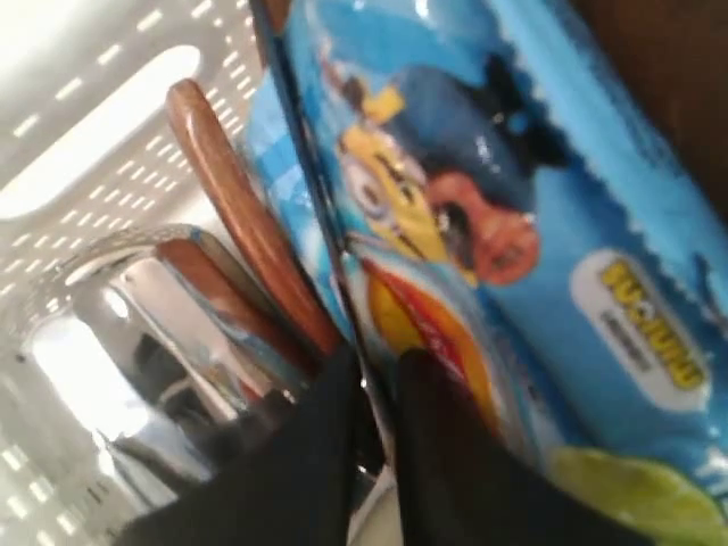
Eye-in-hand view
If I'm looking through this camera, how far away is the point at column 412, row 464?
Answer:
That's 0.077 m.
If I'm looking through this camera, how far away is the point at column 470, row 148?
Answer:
That's 0.063 m.
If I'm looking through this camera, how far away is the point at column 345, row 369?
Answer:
That's 0.104 m.
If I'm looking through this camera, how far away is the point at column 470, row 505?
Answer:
That's 0.063 m.
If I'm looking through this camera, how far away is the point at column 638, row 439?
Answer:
That's 0.072 m.
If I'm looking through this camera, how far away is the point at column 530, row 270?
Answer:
That's 0.066 m.
